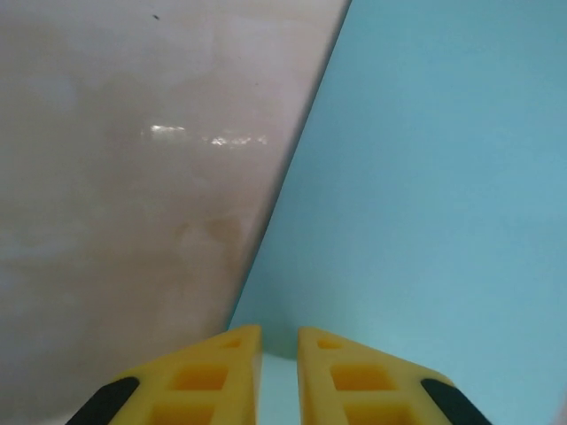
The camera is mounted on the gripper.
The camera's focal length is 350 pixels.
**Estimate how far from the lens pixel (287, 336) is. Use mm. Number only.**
106

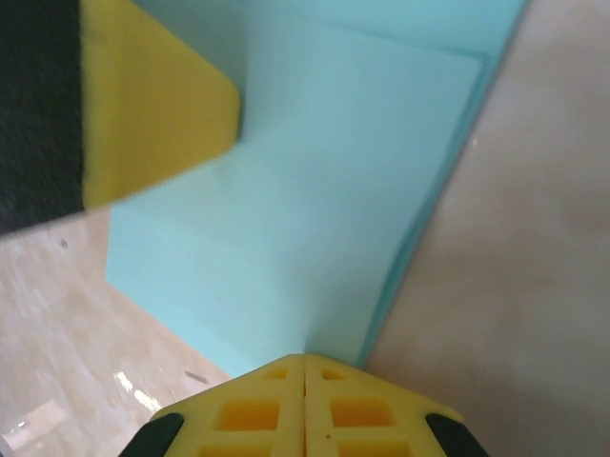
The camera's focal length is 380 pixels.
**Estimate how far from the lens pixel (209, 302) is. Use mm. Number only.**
104

